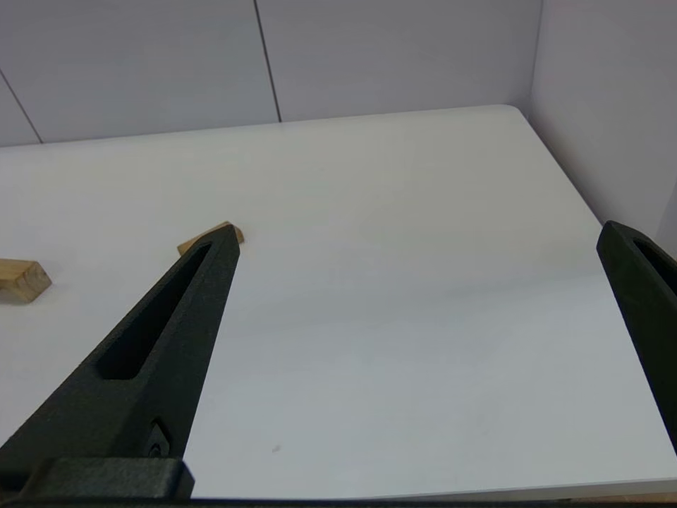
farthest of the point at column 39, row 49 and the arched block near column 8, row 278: the point at column 39, row 49
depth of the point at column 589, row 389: 28.6 cm
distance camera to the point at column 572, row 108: 50.8 cm
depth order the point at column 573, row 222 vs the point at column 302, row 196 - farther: the point at column 302, row 196
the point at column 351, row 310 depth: 37.4 cm
